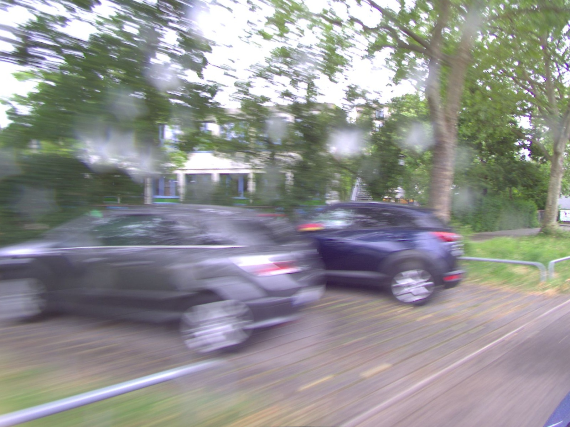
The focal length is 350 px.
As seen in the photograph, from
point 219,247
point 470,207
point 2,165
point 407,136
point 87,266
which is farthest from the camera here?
point 470,207

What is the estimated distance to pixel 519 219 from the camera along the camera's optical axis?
2291 cm

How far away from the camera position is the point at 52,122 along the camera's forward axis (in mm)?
6892

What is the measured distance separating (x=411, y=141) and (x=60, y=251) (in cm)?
1277

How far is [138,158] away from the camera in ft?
26.9

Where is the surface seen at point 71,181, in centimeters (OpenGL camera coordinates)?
(-433, 63, -741)

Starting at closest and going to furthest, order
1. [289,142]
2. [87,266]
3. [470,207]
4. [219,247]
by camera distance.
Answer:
1. [219,247]
2. [87,266]
3. [289,142]
4. [470,207]

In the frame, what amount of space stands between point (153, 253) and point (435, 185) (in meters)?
8.40

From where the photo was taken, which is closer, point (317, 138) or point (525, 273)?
point (525, 273)

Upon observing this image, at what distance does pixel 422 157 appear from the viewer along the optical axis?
15.4 metres

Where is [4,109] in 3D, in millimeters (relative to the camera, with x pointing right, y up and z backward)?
(-6719, 2407, -8852)

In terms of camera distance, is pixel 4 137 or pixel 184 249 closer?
pixel 184 249

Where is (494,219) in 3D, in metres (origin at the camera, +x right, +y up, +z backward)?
(12.30, -0.33, -20.13)

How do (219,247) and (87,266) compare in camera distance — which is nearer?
(219,247)

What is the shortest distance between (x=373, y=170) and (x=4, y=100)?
37.9 ft

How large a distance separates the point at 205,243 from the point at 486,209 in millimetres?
20245

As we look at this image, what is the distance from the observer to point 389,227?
17.8ft

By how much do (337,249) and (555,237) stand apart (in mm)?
15766

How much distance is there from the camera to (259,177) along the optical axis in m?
11.5

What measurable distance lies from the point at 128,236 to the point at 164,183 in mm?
31152

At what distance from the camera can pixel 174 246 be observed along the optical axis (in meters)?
3.63

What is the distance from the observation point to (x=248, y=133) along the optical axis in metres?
12.7

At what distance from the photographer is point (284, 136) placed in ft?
36.2
